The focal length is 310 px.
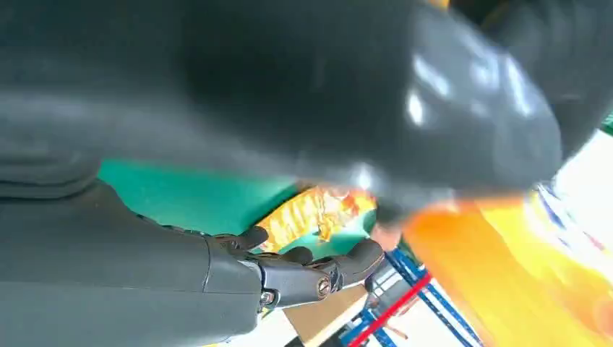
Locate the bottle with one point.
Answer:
[506, 289]

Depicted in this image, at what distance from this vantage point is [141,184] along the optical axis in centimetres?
28.2

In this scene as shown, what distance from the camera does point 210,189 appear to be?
348mm

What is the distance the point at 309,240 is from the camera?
65.1cm
